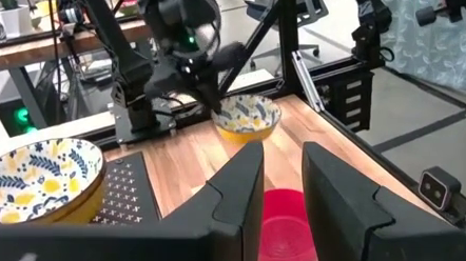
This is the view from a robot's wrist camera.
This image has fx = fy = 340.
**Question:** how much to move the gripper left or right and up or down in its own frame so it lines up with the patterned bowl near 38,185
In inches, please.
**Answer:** 9.1 in to the left, then 5.6 in down

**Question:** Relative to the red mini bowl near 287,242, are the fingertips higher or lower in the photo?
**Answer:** higher

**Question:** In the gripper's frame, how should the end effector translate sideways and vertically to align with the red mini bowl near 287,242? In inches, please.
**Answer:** 1.2 in to the right, then 11.8 in down

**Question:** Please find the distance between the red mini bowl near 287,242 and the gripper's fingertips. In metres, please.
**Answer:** around 0.417 m

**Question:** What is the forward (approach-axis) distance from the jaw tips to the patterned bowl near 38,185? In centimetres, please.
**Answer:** around 19.4 cm

